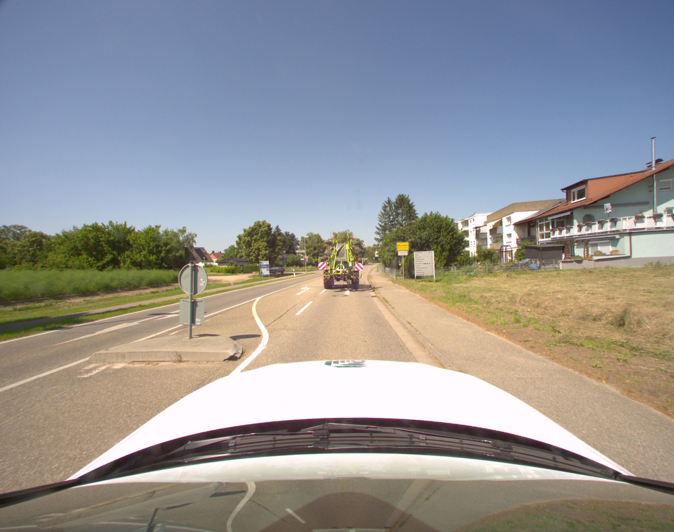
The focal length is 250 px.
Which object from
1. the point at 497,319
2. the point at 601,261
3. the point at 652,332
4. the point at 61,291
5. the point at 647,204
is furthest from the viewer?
the point at 647,204

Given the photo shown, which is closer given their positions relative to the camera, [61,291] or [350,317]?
[350,317]

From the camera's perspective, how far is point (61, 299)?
16.3 m

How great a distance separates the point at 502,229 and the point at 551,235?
14.1 metres

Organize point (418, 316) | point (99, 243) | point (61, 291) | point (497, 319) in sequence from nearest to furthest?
point (497, 319)
point (418, 316)
point (61, 291)
point (99, 243)

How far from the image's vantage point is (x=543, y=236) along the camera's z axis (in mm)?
31313

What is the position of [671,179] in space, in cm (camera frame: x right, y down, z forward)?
(2972, -760, 2276)

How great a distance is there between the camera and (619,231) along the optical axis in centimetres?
1988

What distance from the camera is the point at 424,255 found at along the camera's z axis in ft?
62.0

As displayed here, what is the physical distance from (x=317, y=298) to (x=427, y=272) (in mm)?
10030

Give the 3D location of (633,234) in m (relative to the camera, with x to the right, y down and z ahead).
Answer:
(22.41, -2.29, 19.35)

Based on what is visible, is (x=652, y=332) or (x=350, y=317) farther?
(x=350, y=317)

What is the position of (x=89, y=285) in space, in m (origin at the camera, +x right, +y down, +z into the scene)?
(-18.35, 1.50, 18.36)

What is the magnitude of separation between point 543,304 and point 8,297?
25381mm

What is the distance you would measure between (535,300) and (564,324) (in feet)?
11.0

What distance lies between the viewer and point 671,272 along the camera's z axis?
15220mm

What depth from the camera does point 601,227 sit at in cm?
2168

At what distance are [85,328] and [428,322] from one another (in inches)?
351

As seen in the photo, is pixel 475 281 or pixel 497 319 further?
pixel 475 281

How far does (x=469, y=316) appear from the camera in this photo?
21.4ft

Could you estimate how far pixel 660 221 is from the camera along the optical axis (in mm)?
19071

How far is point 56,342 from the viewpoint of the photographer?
5.42 m

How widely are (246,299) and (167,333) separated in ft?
19.2
